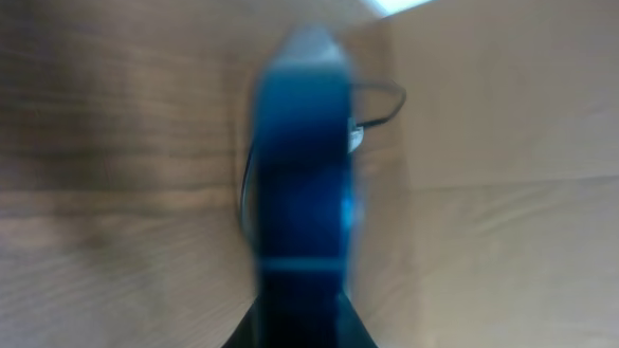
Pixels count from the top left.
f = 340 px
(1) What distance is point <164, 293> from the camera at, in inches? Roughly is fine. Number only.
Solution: 10
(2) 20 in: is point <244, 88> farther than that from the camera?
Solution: no
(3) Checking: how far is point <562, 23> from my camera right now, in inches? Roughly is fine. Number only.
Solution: 24
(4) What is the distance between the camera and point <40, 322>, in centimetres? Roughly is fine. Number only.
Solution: 18
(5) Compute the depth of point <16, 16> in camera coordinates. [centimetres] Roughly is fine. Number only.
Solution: 18
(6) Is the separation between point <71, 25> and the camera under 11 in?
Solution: yes
